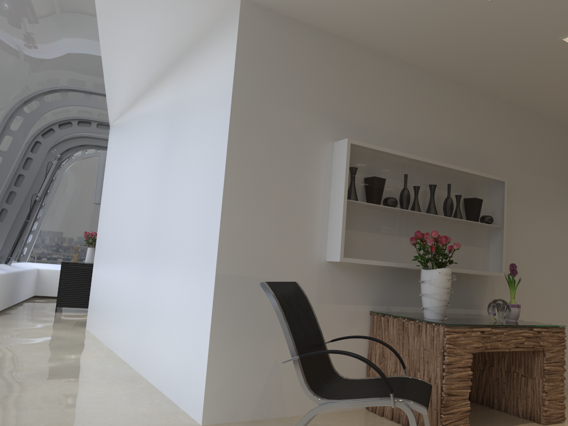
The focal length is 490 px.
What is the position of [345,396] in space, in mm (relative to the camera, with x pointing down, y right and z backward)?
(962, 322, -2581)

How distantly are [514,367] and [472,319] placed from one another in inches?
25.1

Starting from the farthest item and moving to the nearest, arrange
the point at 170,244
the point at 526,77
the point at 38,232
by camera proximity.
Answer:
the point at 38,232 > the point at 526,77 > the point at 170,244

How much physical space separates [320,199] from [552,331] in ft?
6.90

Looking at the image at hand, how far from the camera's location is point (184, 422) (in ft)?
10.4

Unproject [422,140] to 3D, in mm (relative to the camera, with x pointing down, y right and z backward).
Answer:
(-642, 1224, -4332)

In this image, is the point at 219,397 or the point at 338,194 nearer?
the point at 219,397

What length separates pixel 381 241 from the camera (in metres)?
3.79

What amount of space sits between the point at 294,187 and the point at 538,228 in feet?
9.94

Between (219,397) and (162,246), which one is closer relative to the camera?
(219,397)

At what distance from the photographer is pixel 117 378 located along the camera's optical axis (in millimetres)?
4197

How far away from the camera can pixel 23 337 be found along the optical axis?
18.9 feet

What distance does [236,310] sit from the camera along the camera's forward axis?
3313 mm

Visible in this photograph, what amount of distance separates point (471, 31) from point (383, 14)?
2.35 feet

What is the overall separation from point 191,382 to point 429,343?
5.42 ft

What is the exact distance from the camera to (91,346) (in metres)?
5.50

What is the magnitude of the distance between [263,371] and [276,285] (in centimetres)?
88

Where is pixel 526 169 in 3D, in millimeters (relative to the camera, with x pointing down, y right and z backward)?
(-451, 2509, -5097)

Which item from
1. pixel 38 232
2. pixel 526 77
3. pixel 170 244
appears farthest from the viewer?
pixel 38 232

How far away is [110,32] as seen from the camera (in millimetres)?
4163

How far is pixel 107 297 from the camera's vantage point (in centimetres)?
587

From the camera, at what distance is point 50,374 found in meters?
4.13

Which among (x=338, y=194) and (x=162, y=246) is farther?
(x=162, y=246)
